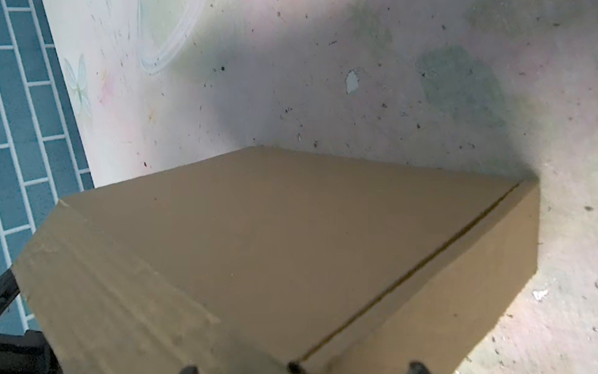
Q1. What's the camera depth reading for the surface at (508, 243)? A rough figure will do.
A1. 0.16 m.

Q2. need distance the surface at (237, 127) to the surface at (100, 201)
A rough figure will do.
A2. 0.14 m.

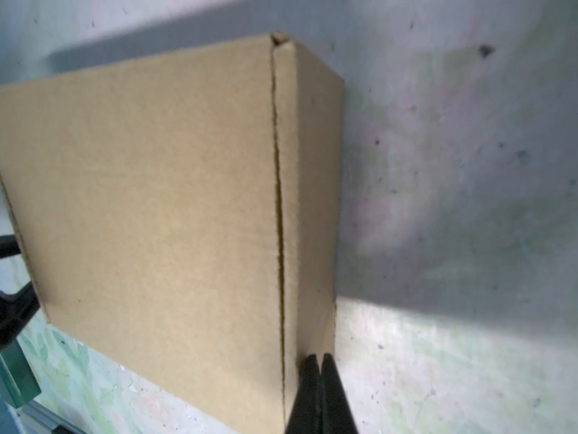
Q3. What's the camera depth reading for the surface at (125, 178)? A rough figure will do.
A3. 0.11 m.

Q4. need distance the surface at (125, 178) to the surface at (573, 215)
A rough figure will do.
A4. 0.16 m.

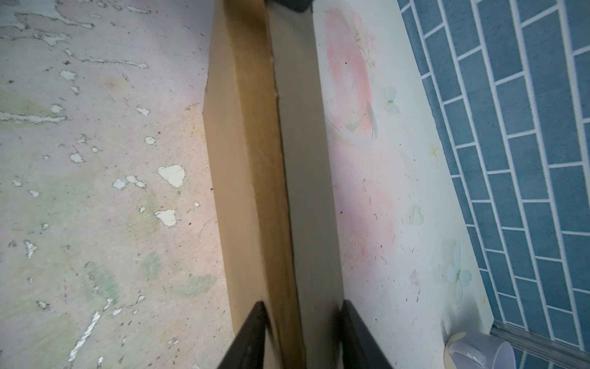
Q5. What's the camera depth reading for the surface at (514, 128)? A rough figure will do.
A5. 0.37 m.

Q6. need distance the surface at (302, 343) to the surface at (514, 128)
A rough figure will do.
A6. 0.50 m.

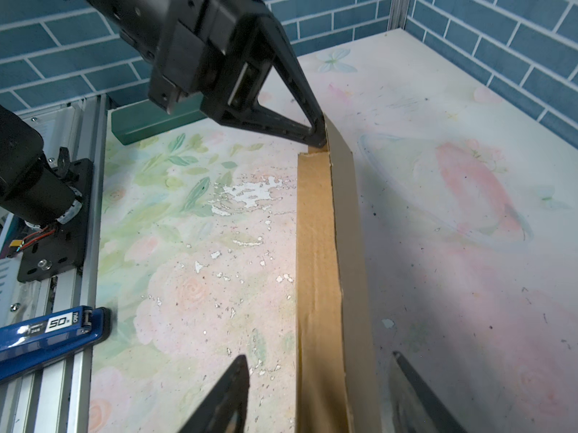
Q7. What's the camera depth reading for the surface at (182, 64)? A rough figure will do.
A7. 0.14 m.

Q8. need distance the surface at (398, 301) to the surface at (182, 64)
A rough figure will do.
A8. 0.27 m.

